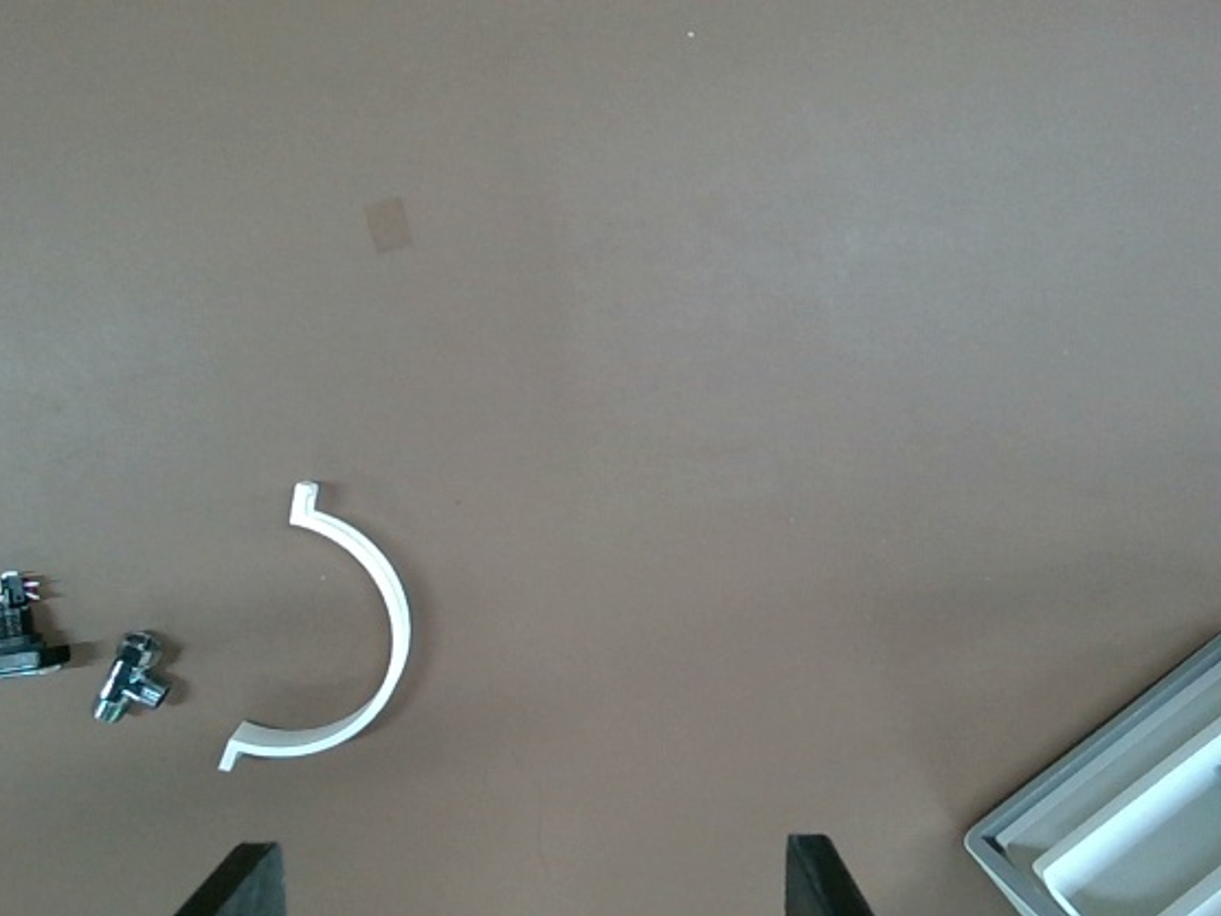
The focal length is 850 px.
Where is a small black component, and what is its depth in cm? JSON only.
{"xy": [18, 653], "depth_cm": 52.1}
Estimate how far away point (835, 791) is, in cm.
59.0
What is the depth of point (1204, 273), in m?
0.55
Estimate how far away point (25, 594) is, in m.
0.53
